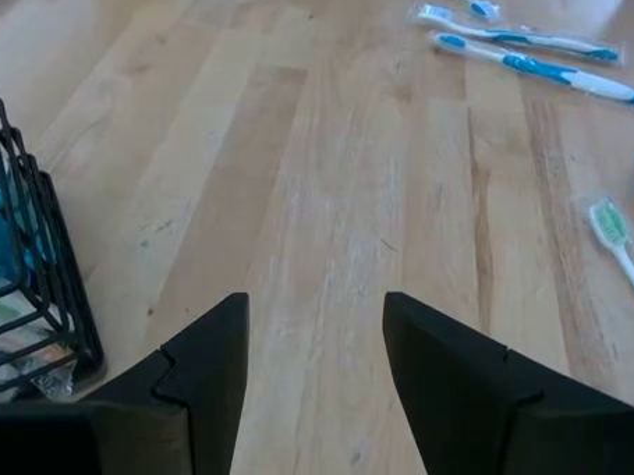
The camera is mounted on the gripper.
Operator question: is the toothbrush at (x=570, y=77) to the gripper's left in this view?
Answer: nope
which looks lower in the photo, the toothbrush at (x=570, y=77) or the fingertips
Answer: the fingertips
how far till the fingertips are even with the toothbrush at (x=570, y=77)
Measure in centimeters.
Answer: about 31.8 centimeters
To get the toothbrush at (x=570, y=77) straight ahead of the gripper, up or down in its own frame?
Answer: up
